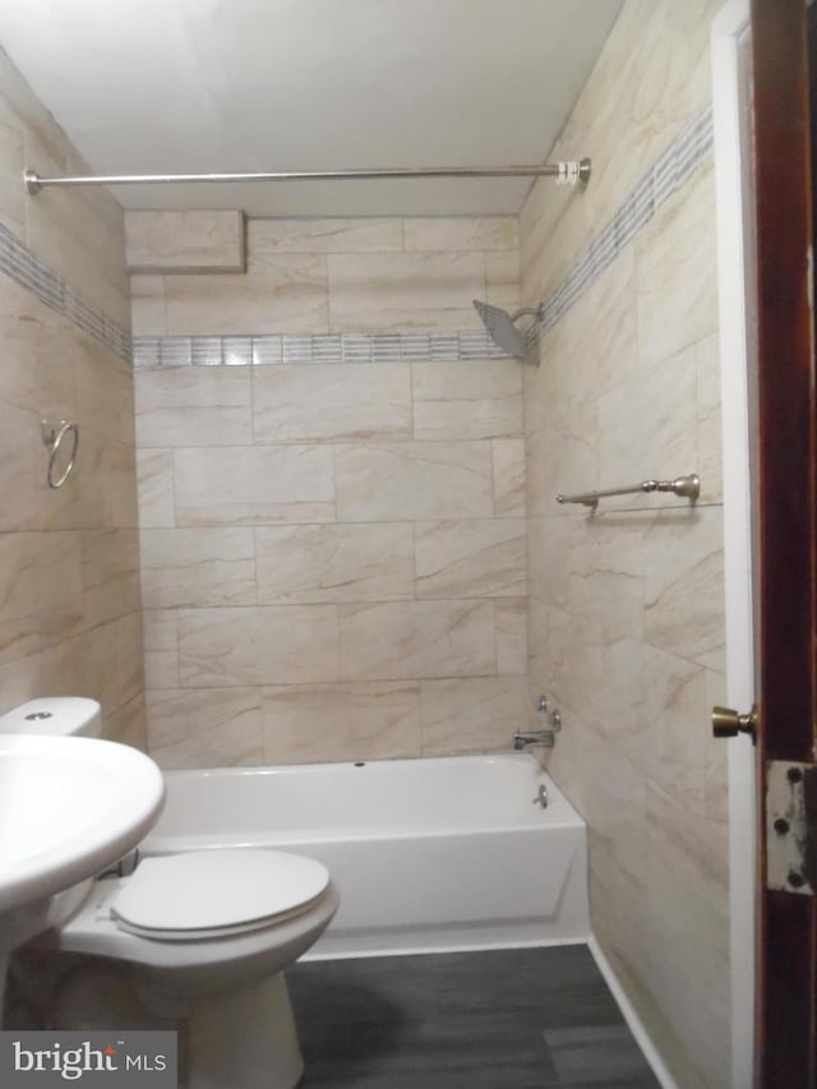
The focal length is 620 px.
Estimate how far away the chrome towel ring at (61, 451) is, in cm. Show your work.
Endpoints: (51, 422), (55, 490)
Actual size ~ 18.7 cm
Size in pixels = sqrt((55 - 51)**2 + (490 - 422)**2) = 68 px
Depth = focal length * actual size / size in pixels = 620 * 18.7 / 68 = 170.5 cm
